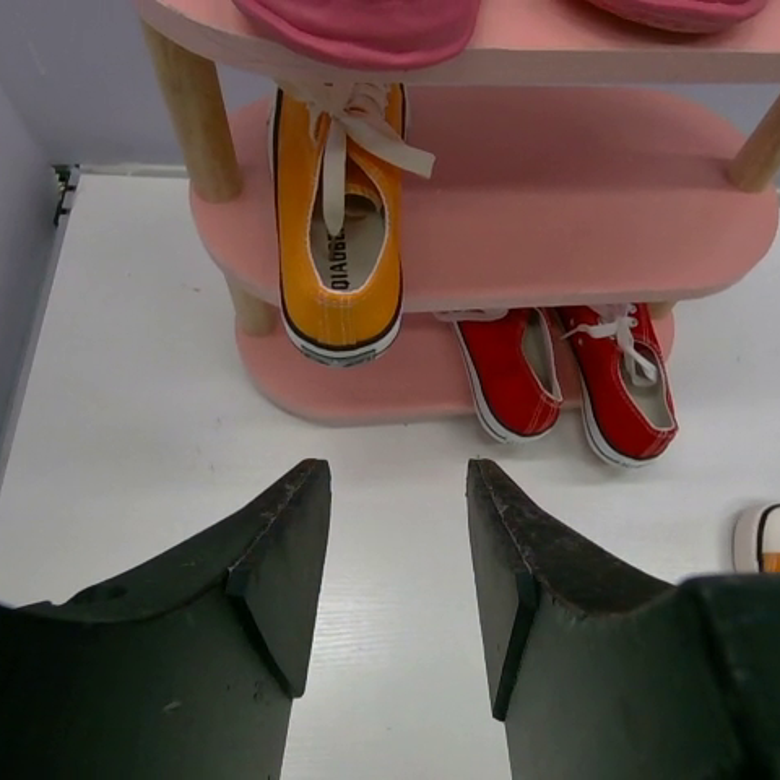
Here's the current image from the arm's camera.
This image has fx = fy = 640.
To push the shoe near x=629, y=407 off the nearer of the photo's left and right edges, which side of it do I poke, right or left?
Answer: left
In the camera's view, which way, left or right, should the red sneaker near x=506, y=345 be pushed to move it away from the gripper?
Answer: right
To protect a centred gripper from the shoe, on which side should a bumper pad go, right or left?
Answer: right
